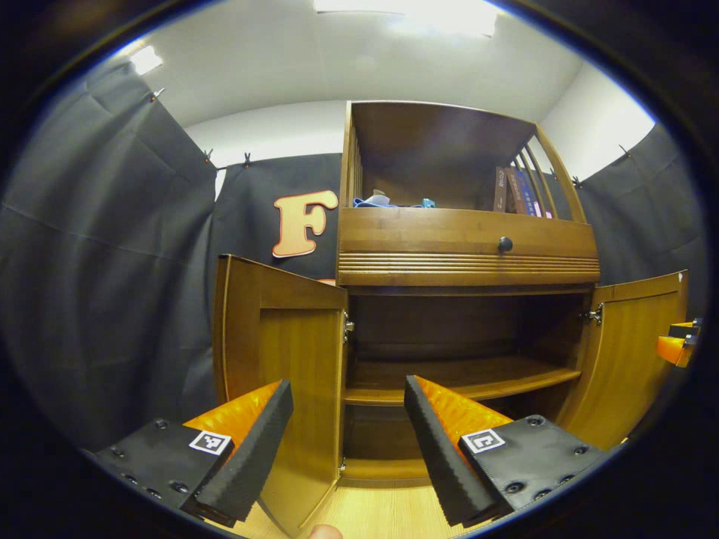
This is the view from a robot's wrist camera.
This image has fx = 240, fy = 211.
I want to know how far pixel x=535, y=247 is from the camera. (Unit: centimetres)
35.2
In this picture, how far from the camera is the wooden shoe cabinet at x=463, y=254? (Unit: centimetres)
36.8
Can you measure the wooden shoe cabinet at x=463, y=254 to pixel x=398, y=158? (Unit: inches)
22.5
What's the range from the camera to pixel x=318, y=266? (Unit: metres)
0.883
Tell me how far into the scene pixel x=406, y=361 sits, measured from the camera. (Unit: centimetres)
66.3
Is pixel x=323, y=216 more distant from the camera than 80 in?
nope
